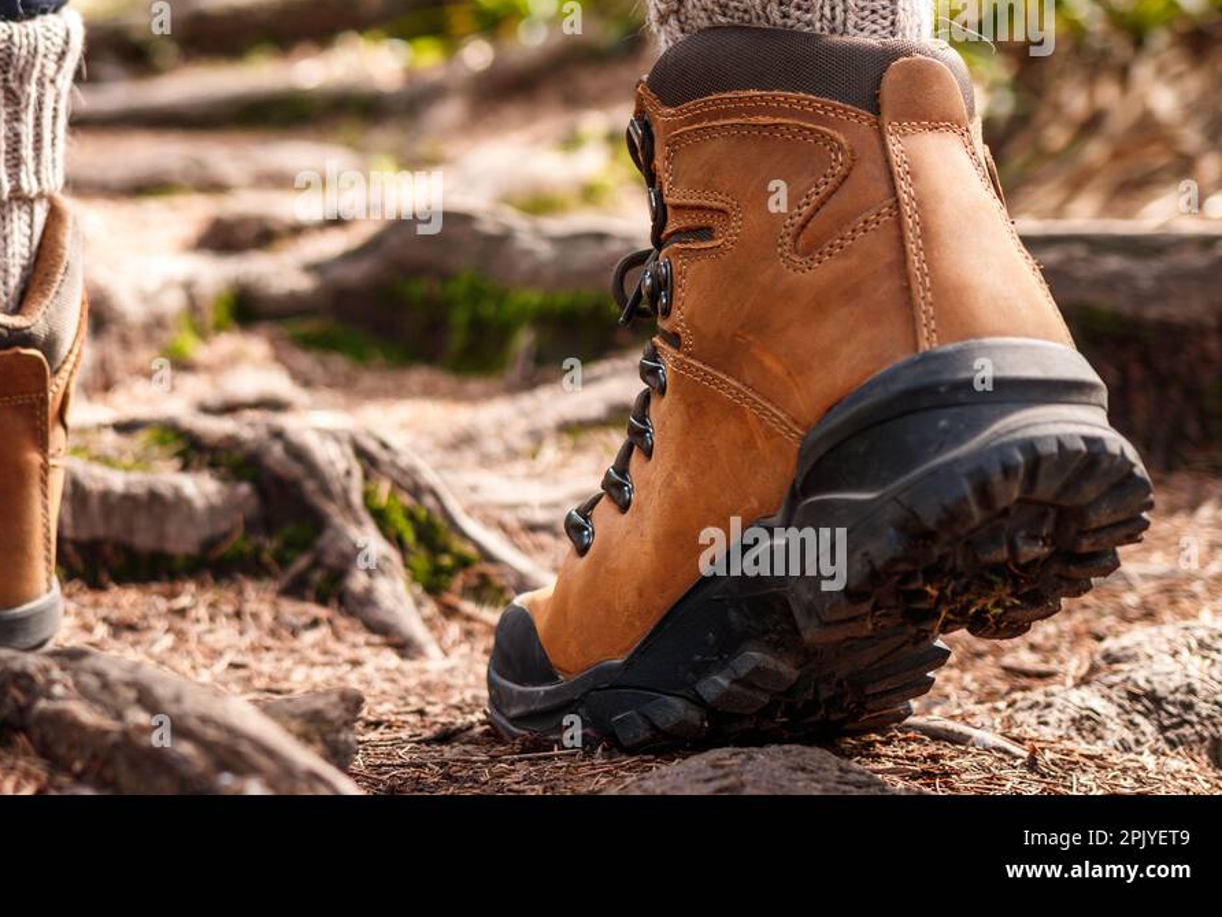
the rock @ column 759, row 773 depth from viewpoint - 0.720 metres
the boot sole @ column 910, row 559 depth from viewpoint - 0.721 metres
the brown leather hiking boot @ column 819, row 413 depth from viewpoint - 0.764 metres
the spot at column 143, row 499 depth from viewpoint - 1.057 metres
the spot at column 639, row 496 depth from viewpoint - 0.830 metres
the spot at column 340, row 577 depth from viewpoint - 1.067 metres
